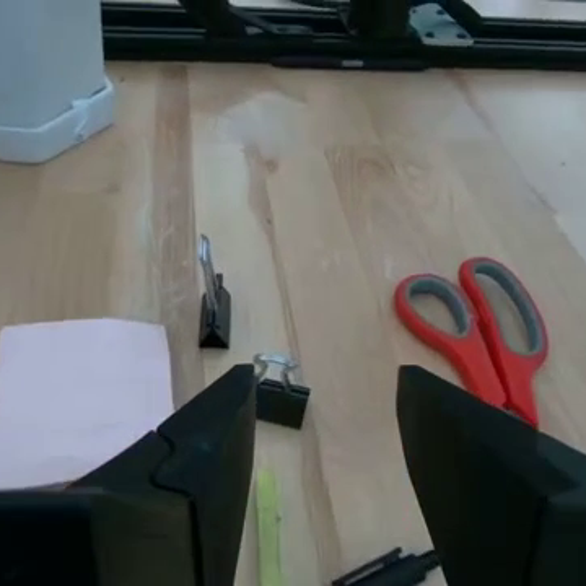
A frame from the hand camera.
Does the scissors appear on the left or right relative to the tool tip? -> right
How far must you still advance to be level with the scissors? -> about 12.8 centimetres
